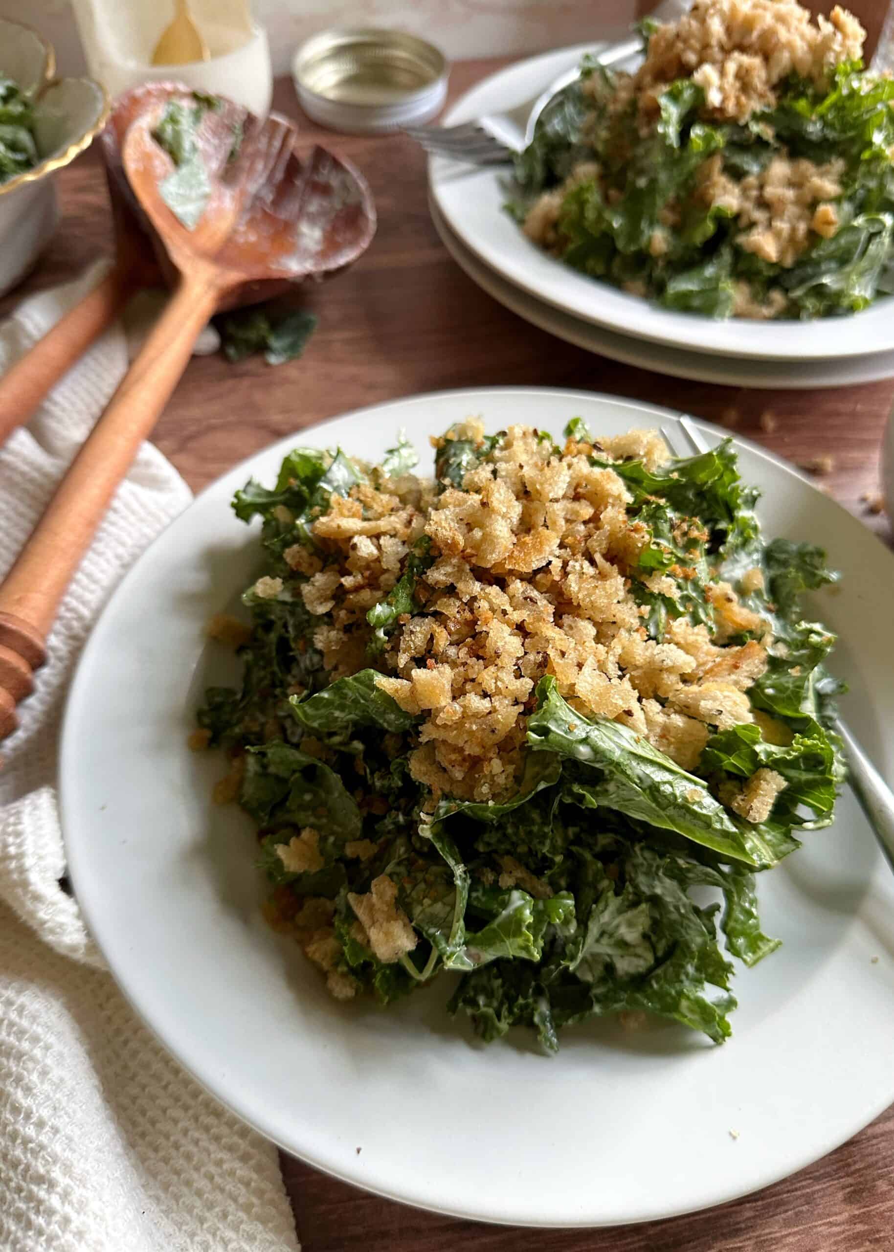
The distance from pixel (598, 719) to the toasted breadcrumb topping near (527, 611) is 3.6 centimetres.
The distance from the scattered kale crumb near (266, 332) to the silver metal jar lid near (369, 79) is 21.2 centimetres.
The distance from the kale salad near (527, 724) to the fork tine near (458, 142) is 30.1 centimetres.
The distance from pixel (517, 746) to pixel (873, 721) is 11.4 centimetres.
